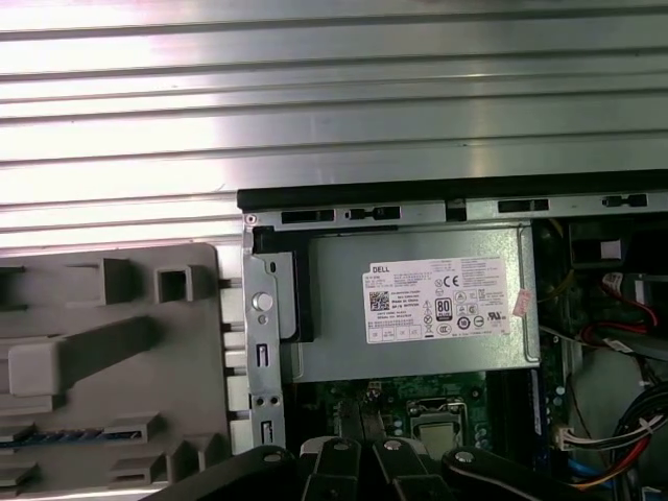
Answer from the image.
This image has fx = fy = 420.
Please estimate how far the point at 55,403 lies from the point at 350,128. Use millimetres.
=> Approx. 355 mm.
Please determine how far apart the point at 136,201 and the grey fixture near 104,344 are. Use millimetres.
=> Approx. 143 mm.
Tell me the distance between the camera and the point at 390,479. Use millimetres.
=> Approx. 95 mm.
